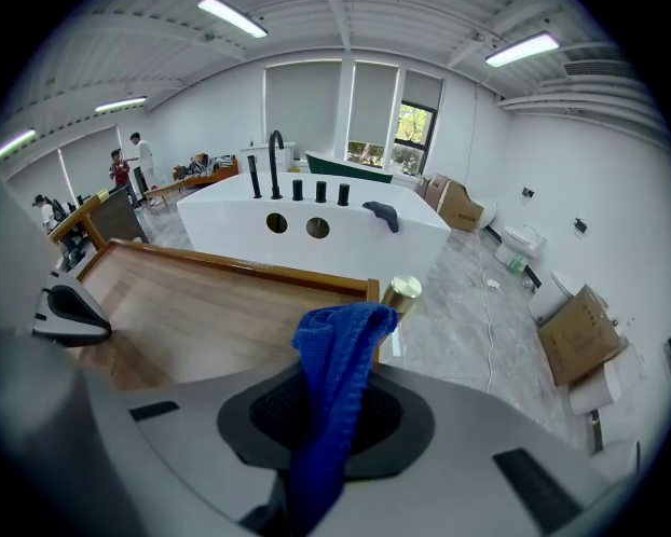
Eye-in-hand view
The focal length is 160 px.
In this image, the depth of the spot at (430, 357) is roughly 0.76m.
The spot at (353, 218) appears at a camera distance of 0.68m.
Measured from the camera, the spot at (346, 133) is 2.76m away.
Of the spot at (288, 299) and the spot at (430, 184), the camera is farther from the spot at (430, 184).
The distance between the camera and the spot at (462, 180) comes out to 2.80m.
